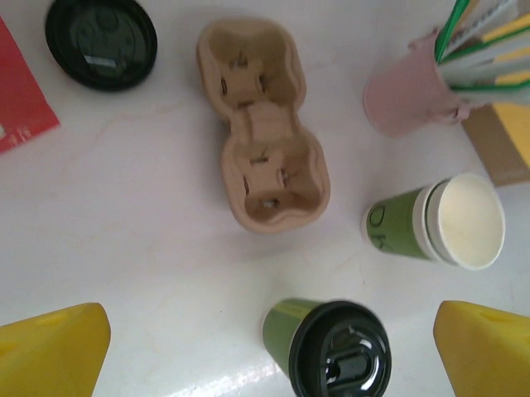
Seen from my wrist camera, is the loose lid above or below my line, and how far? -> up 2.9 in
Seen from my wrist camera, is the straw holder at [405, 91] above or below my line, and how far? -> up 0.9 in
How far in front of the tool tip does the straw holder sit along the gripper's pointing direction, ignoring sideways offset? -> 12.5 in
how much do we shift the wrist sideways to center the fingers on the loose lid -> left 6.2 in
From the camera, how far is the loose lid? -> 11.9 in
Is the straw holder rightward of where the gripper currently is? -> yep
